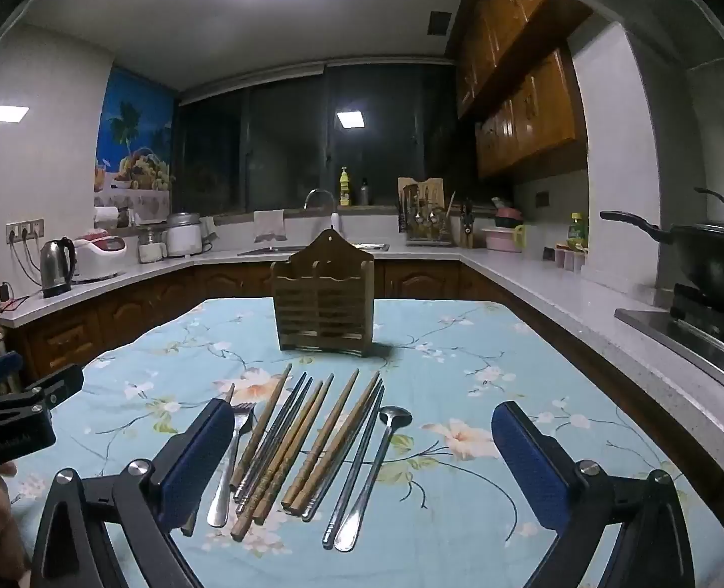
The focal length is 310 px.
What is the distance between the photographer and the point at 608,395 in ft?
0.946

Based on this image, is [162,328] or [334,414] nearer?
[334,414]

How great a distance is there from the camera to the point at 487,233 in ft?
5.627

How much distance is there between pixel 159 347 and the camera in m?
0.465

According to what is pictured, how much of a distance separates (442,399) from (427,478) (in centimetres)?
12.7

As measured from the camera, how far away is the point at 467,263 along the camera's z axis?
4.097ft

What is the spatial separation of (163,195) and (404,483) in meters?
2.670

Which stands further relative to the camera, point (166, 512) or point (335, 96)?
point (335, 96)

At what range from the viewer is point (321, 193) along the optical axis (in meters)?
1.965

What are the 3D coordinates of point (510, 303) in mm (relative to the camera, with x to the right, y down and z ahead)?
(397, 22, 760)

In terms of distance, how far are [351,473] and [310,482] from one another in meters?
0.035

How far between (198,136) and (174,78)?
0.600 meters

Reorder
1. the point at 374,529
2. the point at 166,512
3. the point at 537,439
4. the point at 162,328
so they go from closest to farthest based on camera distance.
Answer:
the point at 166,512, the point at 537,439, the point at 374,529, the point at 162,328

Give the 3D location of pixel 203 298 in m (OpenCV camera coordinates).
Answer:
(-0.897, 0.017, 1.597)

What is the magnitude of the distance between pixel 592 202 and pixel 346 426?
970mm

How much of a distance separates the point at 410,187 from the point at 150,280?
1.484 m

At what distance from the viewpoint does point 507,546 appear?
0.134 metres

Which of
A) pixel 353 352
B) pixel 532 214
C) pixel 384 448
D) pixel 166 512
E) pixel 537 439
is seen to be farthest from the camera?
pixel 532 214

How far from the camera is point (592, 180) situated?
72.5cm

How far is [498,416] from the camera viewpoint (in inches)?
3.76

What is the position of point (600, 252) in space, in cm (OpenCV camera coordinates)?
(71.7, -13.7, 72.1)

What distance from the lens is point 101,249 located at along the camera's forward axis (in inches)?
38.49
